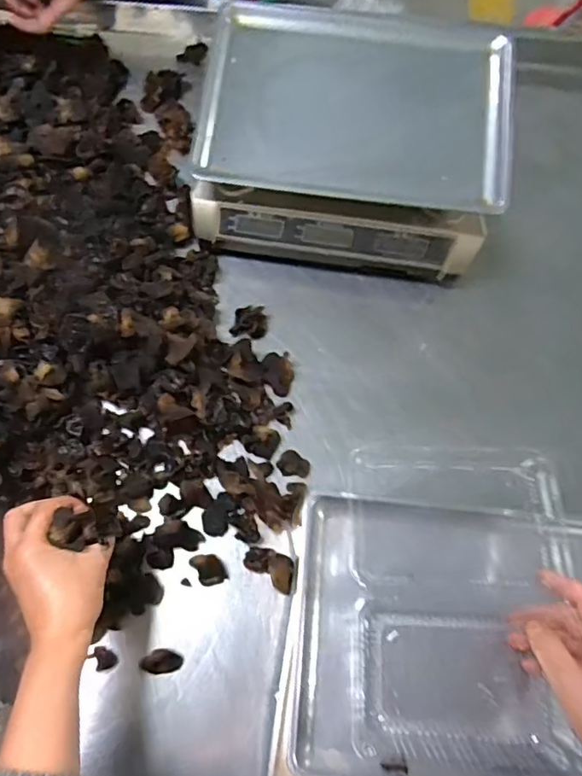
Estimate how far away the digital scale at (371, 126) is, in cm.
69.0
